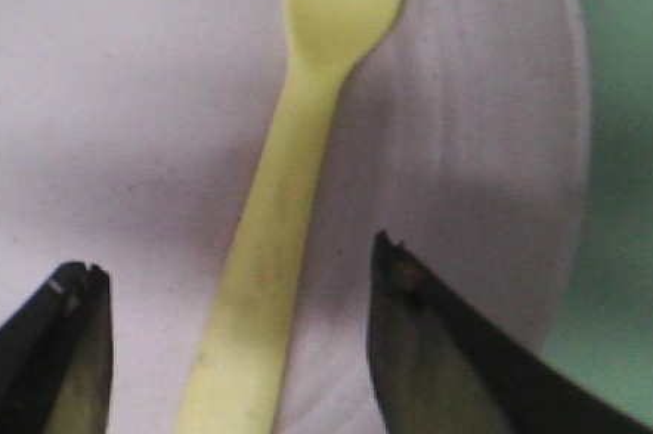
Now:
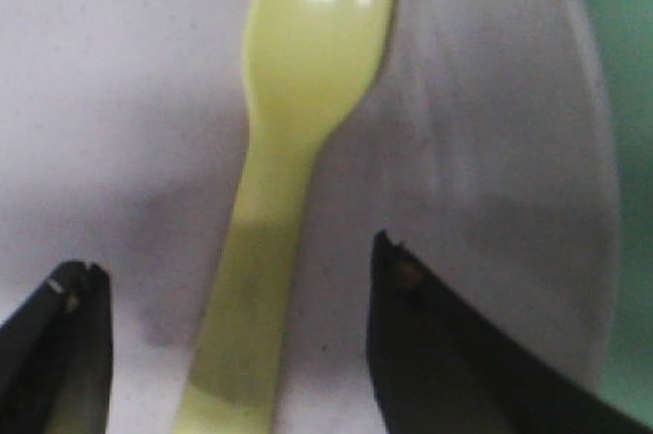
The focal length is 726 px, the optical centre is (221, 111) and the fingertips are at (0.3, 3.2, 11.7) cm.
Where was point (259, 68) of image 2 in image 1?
[298, 9]
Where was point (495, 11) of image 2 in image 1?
out of view
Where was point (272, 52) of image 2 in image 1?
out of view
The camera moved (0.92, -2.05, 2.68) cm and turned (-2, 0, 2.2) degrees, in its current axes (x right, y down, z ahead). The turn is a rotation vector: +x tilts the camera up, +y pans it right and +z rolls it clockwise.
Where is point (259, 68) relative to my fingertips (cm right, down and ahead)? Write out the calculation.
Same point in image 1: (298, 9)
Lens distortion: small
Without the rotation = (298, 9) rotated by (2, 0, -2.2) degrees = (294, -20)
Parallax in y = -20 - 68 = -88 px
Pixels from centre = -20 - 111 = -131 px
Depth = (focal length * move down - pixels from centre * move ahead) / parallax = (726 * (-2.05) - (-131) * 2.68) / (-88) = (-1488.3 - (-351.08)) / (-88) = -1137.22 / (-88) = 12.9 cm
Right of the camera = (x - centre x) * depth / focal length = (259 - 221) * 12.9 / 726 = 0.7 cm
Down from the camera = (y - centre y) * depth / focal length = (68 - 111) * 12.9 / 726 = -0.8 cm
Offset = (right, down, depth) - fingertips = (0.7, -0.8, 12.9) - (0.3, 3.2, 11.7) = (0.4, -4.0, 1.2) cm
Between the fingers? no
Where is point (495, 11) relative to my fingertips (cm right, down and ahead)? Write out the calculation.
Same point in image 1: out of view, so can't triangulate
Depth by eye: about 13.1 cm
Right of the camera = (x - centre x) * depth / focal length = (495 - 221) * 13.1 / 726 = 4.9 cm
Down from the camera = (y - centre y) * depth / focal length = (11 - 111) * 13.1 / 726 = -1.8 cm
Offset = (right, down, depth) - fingertips = (4.9, -1.8, 13.1) - (0.3, 3.2, 11.7) = (4.6, -5.0, 1.4) cm
Between the fingers? no
